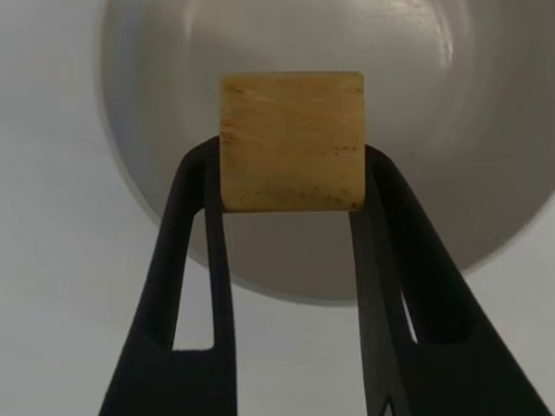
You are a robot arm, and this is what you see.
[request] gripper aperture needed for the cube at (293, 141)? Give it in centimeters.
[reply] 2.7 centimetres.
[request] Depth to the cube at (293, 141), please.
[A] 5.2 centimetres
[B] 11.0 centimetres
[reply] [B] 11.0 centimetres
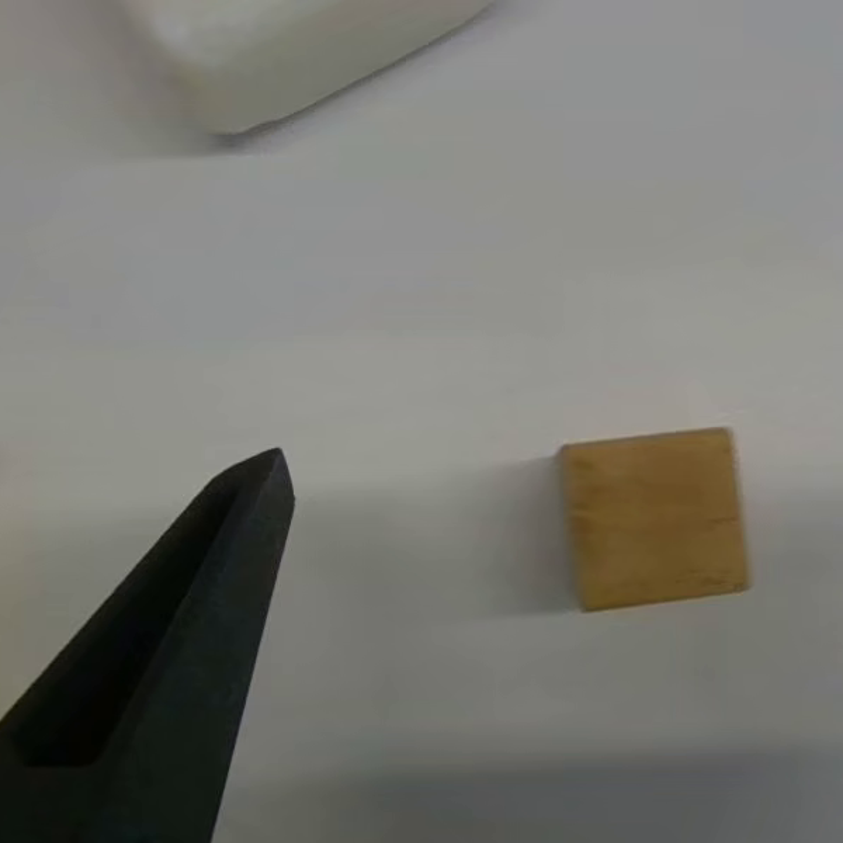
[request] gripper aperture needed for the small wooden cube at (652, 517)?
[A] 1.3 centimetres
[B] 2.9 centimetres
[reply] [B] 2.9 centimetres
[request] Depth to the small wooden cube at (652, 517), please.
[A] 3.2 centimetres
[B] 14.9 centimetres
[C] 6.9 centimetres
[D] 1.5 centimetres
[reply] [B] 14.9 centimetres
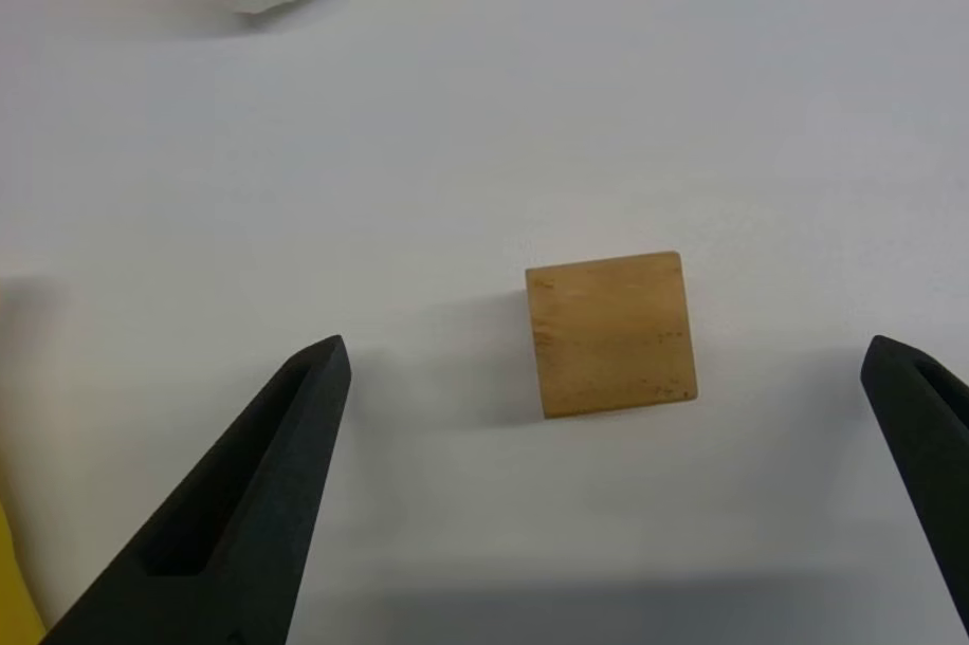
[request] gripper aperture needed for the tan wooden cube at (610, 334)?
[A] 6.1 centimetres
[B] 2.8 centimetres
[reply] [B] 2.8 centimetres
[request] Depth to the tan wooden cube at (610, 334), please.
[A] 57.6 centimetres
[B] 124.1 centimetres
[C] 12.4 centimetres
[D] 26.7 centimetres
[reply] [C] 12.4 centimetres
